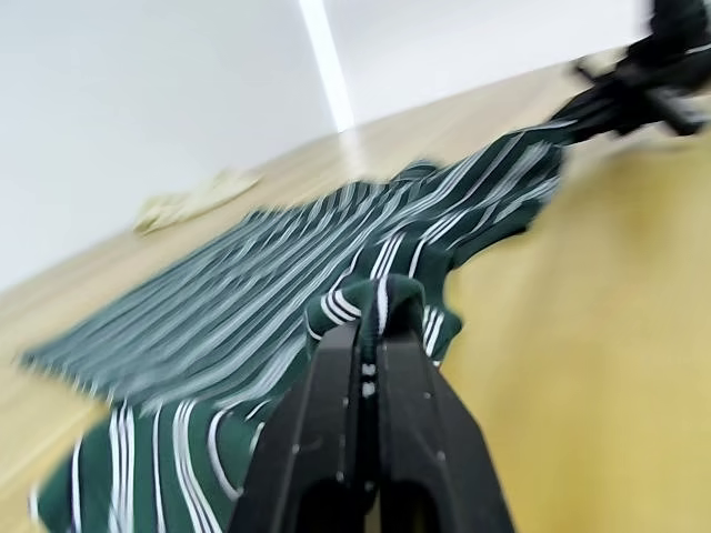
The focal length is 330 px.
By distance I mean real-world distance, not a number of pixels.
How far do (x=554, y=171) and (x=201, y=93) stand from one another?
0.771 meters

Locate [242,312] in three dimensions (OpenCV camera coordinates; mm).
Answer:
(-84, 17, 237)

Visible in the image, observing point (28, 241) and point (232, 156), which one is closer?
point (28, 241)

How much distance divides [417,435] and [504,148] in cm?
27.7

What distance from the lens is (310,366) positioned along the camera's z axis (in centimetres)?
7.2

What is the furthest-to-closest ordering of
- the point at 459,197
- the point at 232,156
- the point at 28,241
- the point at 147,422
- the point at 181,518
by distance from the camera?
the point at 232,156
the point at 28,241
the point at 459,197
the point at 147,422
the point at 181,518

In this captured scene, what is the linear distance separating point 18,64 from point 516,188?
738mm

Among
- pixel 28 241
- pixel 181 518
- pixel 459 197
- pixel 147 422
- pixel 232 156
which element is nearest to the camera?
pixel 181 518

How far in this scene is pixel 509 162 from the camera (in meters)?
0.271

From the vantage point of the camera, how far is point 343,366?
7.0cm

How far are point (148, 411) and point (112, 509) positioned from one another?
0.125 feet

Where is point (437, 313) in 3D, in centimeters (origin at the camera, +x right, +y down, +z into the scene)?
(3.5, 1.2, 15.8)

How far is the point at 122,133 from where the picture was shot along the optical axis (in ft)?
2.074

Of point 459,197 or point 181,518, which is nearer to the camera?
point 181,518

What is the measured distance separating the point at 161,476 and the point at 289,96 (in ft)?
3.273

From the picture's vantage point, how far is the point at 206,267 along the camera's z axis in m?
0.321

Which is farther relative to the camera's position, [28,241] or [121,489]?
[28,241]

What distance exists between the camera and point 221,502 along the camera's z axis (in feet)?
0.330

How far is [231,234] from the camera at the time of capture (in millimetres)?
418

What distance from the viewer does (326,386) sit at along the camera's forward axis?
2.59 inches

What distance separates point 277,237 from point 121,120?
51.5 centimetres

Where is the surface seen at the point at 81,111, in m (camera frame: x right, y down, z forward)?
(-0.485, -0.305, 0.576)

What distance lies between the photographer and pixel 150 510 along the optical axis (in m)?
0.104
